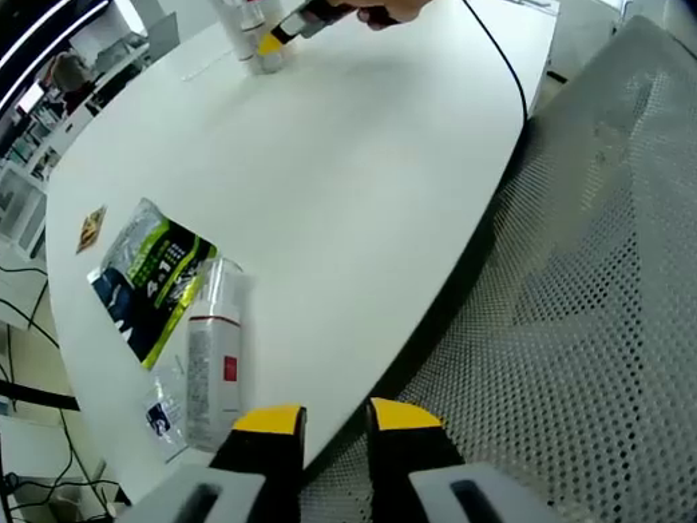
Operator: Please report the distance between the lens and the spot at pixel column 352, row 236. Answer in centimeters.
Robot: 19
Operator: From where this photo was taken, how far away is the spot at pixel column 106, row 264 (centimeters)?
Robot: 23
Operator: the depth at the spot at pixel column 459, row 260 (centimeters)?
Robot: 18
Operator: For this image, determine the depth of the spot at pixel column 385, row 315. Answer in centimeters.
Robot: 17
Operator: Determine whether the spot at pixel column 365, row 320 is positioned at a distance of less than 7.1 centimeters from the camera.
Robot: No.
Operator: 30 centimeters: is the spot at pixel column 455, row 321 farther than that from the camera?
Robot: No.
